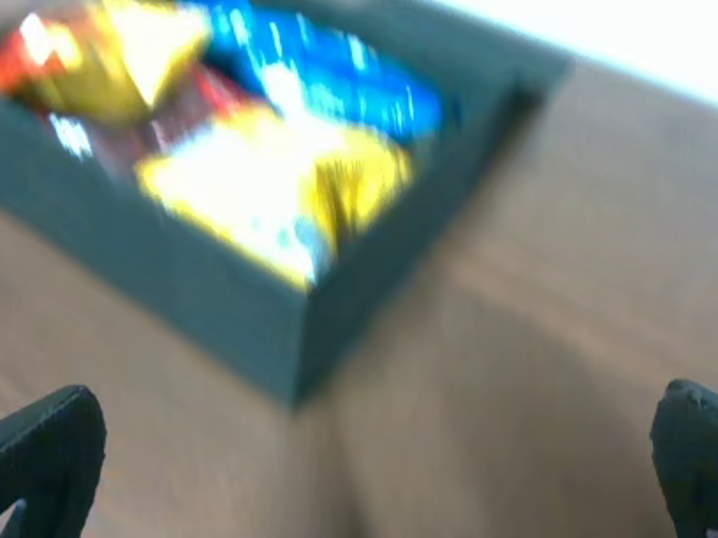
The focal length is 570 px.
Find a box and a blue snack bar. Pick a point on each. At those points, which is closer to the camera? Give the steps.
Box: pixel (278, 333), depth ~ 19.8 cm
Blue snack bar: pixel (361, 90), depth ~ 30.8 cm
Comparison: 19.8 < 30.8
Closer: box
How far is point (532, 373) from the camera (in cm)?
25.9
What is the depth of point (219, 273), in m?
0.199
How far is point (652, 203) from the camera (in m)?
0.366
